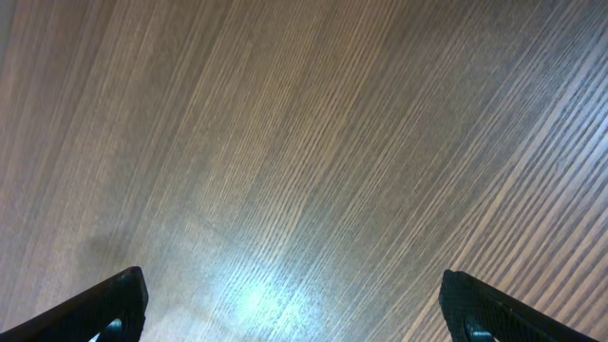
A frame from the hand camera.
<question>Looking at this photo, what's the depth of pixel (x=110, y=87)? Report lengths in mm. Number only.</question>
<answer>304</answer>
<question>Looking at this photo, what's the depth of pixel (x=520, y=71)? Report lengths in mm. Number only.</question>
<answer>207</answer>
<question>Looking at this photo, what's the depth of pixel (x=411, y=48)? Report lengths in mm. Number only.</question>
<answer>224</answer>
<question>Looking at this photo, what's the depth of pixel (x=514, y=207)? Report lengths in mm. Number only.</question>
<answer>216</answer>
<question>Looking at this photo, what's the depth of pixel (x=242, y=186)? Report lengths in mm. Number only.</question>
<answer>273</answer>
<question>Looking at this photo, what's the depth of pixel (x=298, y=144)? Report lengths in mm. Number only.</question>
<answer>255</answer>
